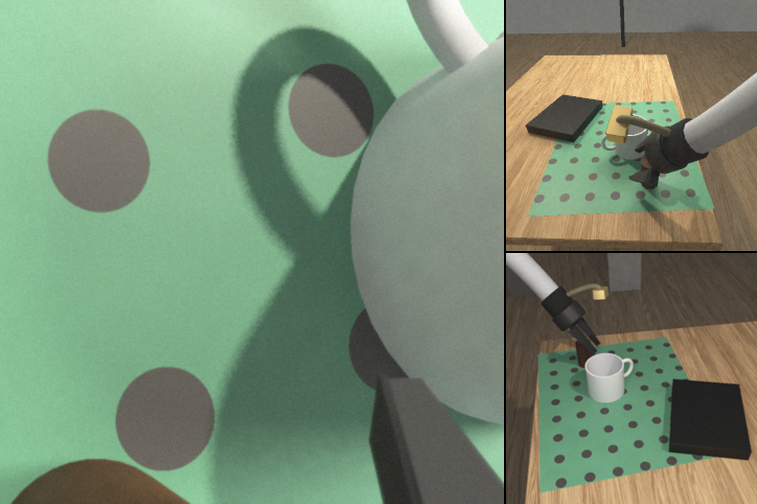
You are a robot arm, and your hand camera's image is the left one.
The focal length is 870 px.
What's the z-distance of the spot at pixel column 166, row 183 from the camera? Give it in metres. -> about 0.187 m
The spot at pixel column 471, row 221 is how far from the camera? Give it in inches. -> about 6.3 in
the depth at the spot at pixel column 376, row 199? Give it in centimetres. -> about 19.3 cm
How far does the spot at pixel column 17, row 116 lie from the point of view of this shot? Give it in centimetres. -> about 17.6 cm
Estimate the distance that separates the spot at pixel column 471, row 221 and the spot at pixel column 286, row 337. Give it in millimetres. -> about 53 mm
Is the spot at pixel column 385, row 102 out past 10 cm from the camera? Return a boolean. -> true
